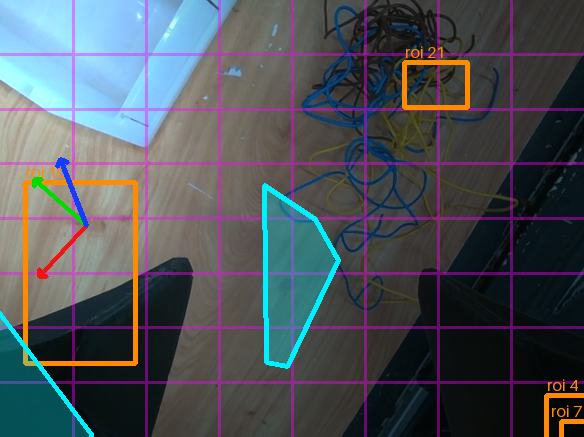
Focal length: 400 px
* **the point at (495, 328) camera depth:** 9 centimeters
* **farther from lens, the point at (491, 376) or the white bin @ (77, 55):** the white bin @ (77, 55)
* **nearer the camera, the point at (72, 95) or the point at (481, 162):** the point at (72, 95)
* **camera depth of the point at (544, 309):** 33 centimeters
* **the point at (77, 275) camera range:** 33 centimeters
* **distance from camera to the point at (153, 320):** 12 centimeters
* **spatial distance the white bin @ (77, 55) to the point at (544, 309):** 43 centimeters
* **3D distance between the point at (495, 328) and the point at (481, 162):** 25 centimeters
